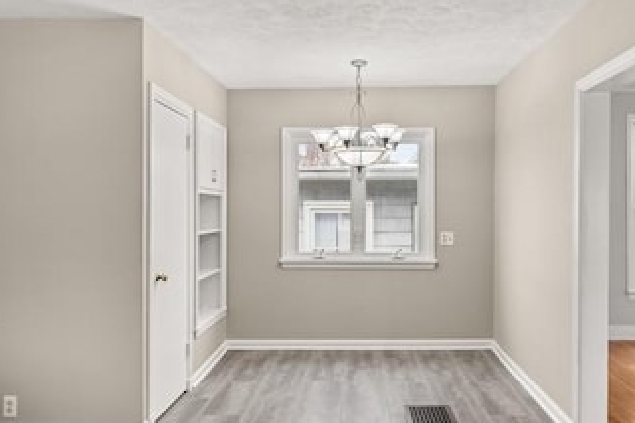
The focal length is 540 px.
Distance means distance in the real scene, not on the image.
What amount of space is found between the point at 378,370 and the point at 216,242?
6.63ft

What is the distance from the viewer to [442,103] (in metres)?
5.31

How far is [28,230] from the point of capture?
11.4 ft

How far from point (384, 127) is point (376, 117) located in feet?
4.11

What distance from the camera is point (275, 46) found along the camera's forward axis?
158 inches

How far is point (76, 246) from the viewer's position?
3476 mm

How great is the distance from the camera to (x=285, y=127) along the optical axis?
5470 mm

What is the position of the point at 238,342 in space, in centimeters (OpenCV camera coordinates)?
(-77, 131, 547)

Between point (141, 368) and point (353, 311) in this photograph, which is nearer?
point (141, 368)

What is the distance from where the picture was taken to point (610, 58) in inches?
107

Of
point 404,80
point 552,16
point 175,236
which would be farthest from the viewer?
point 404,80

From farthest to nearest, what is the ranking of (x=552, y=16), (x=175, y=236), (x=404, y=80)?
(x=404, y=80) → (x=175, y=236) → (x=552, y=16)

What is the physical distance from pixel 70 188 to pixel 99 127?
1.39 feet

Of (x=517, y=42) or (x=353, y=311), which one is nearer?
(x=517, y=42)

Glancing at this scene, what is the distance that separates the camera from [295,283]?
5.46 m

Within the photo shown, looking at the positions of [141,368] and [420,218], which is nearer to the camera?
[141,368]

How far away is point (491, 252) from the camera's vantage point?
17.3 ft

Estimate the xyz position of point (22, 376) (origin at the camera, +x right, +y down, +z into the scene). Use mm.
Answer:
(-1815, 1026, 3494)

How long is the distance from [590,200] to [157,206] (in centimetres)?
276

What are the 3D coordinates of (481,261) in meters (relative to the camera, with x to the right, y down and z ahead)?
(1.64, 0.50, 5.27)

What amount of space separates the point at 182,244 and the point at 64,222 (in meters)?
0.93

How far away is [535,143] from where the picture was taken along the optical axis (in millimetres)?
3992

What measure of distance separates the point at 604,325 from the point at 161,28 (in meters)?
3.38
